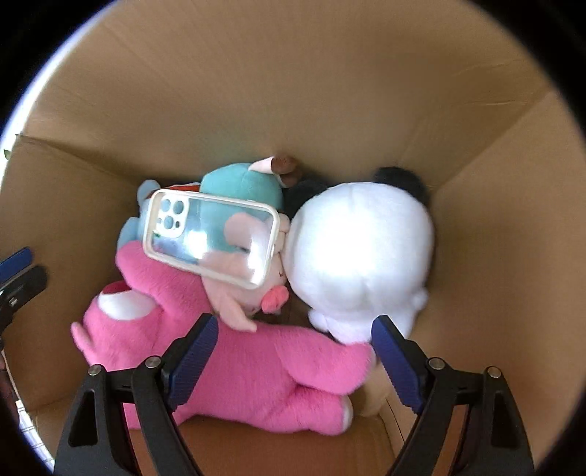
Input: Camera-to-spot at x=211, y=301 range, in millimeters? Use a full sentence.
Output: In camera coordinates, the spot at x=211, y=301 has a depth of 208 mm.
Input: Please determine whether the light-blue plush at pixel x=238, y=183 is closer to the camera than the cardboard box at pixel x=476, y=227.
Output: No.
Input: what is distance between the cardboard box at pixel x=476, y=227 and the light-blue plush at pixel x=238, y=183
Answer in millimeters. Use a full sentence.
Output: The distance separating the cardboard box at pixel x=476, y=227 and the light-blue plush at pixel x=238, y=183 is roughly 217 mm.
Input: camera to the small pale-pink pig plush at pixel x=253, y=293 distance pls
Answer in millimeters. Use a full sentence.
Output: The small pale-pink pig plush at pixel x=253, y=293 is at a depth of 207 mm.
Input: From the camera's point of view, is the pink plush at pixel x=256, y=370 more than 110 mm away?
Output: Yes.
